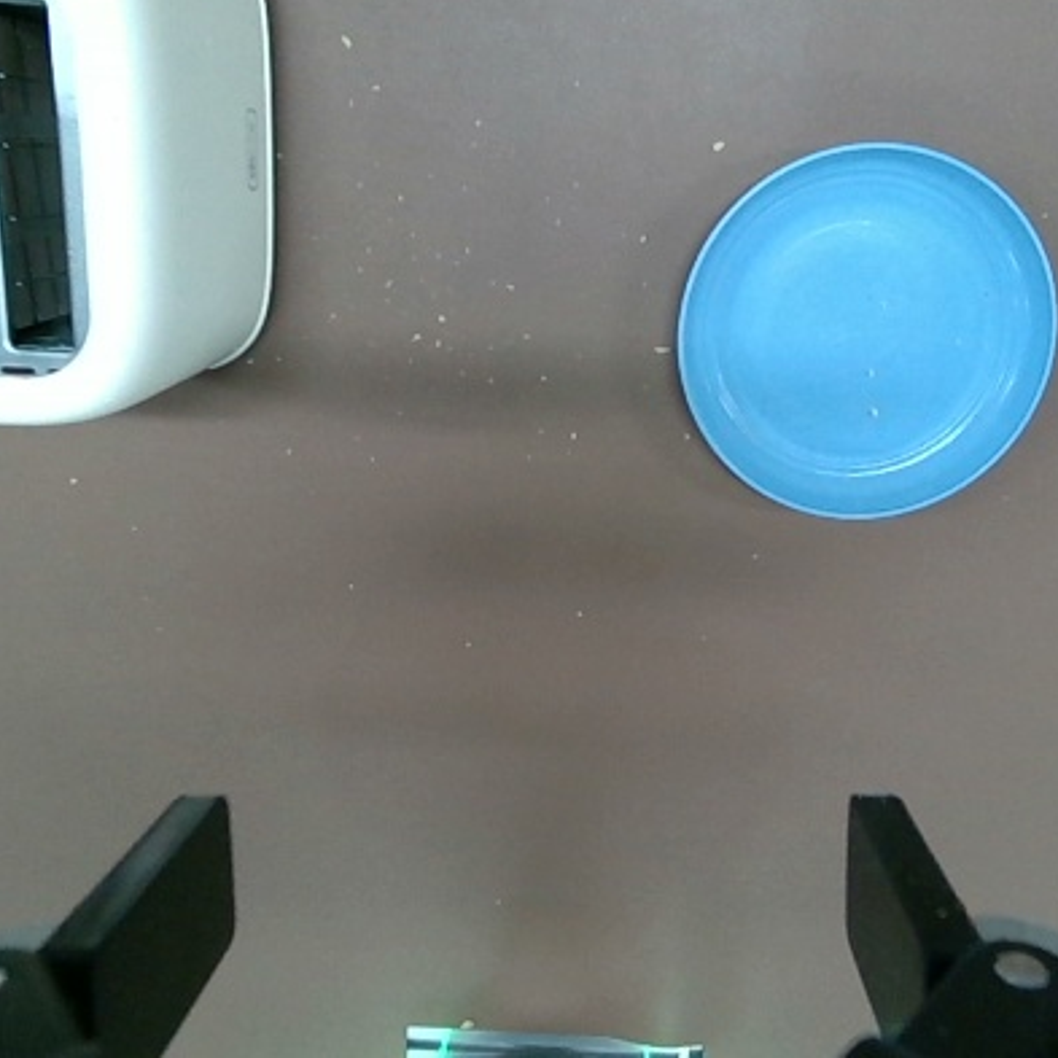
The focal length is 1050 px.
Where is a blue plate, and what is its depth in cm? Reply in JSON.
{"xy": [865, 324], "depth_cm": 55.7}
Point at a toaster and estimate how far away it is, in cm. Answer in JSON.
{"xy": [90, 1], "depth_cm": 37.1}
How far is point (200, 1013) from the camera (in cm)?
68.1
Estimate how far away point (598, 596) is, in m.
0.605
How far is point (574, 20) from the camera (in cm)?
52.4
